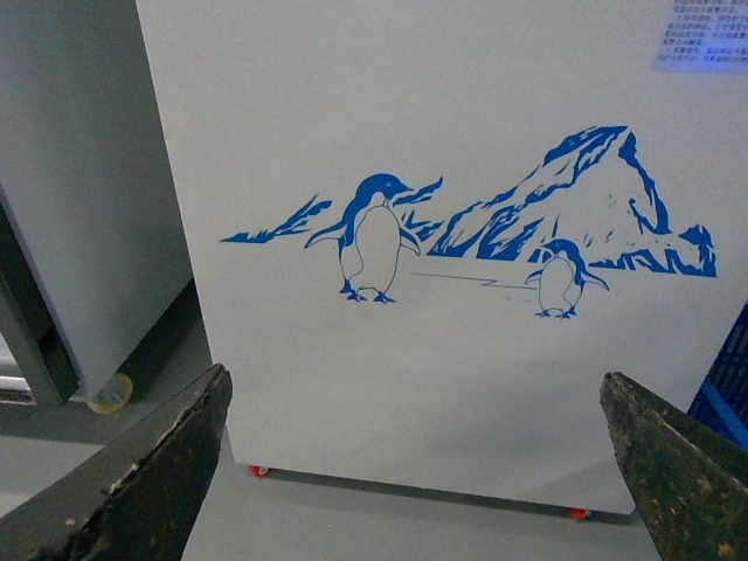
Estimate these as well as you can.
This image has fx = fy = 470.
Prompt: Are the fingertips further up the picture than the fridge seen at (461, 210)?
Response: No.

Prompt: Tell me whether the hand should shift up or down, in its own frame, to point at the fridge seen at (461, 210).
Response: You'd move down.

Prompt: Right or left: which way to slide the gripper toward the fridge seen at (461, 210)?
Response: My answer: right.

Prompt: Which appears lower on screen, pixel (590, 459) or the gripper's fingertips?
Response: In the shot, pixel (590, 459) appears lower than the gripper's fingertips.

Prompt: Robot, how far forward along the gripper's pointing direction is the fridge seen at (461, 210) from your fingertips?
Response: 268mm along the approach axis.

